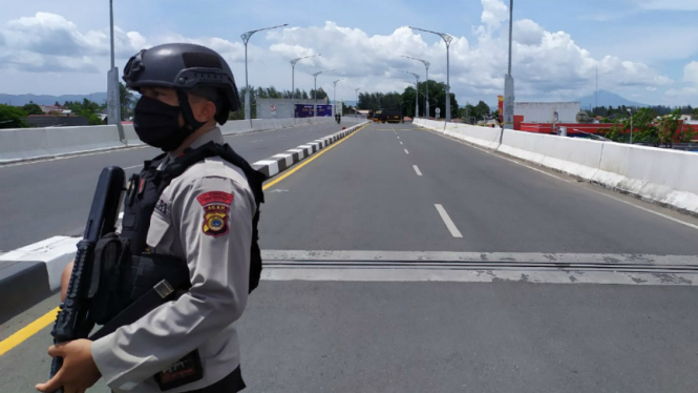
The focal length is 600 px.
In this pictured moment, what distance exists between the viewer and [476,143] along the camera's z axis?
31.4 m

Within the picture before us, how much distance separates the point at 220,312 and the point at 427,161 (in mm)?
18463

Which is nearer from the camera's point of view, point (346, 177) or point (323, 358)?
point (323, 358)

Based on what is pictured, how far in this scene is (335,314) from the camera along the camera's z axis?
4.89 m

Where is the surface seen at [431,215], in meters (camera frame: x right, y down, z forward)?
(1.31, 0.31, 9.47)

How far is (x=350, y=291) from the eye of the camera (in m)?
5.54

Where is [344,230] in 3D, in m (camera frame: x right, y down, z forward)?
(-0.06, 0.47, 8.27)

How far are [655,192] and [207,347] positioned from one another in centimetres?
1100

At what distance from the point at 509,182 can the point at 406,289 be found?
363 inches

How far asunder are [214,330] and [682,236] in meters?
8.02

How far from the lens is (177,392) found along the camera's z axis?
1798 mm

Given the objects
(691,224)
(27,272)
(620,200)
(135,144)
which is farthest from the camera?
(135,144)

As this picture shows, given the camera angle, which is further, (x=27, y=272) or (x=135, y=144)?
(x=135, y=144)

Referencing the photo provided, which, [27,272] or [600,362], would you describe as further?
[27,272]

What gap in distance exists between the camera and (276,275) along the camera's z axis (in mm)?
6012

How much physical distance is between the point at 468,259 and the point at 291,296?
2323 millimetres

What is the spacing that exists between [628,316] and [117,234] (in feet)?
14.4

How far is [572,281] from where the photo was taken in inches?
232

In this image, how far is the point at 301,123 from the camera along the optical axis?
242ft

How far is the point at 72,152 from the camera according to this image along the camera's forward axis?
2002cm

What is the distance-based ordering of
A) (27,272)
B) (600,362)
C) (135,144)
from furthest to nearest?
(135,144) > (27,272) > (600,362)

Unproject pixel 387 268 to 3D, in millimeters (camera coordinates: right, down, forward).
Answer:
(411, 761, 6324)

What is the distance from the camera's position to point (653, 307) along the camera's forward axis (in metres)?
5.14
